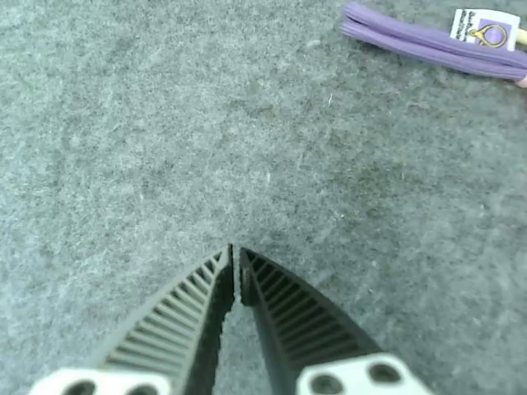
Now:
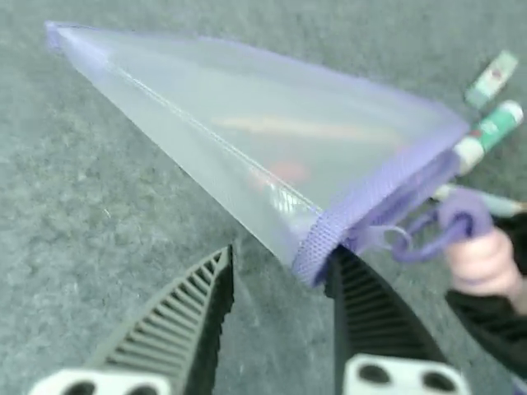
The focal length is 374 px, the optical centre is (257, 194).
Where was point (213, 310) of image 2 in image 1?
on the gripper
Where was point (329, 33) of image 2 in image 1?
out of view
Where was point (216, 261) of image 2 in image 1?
on the gripper
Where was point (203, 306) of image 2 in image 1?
on the gripper
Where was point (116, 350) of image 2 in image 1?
on the gripper
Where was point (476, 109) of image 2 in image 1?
out of view
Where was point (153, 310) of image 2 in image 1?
on the gripper
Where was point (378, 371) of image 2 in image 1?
on the gripper
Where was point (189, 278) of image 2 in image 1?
on the gripper
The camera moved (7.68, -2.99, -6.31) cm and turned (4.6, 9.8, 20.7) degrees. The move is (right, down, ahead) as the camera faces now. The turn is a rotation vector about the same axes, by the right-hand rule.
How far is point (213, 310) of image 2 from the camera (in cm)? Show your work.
In image 1: it moves with the camera, so can't triangulate
Depth by eye ≈ 10.3 cm
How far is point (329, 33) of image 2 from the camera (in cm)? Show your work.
In image 1: out of view, so can't triangulate
Depth by eye ≈ 25.8 cm
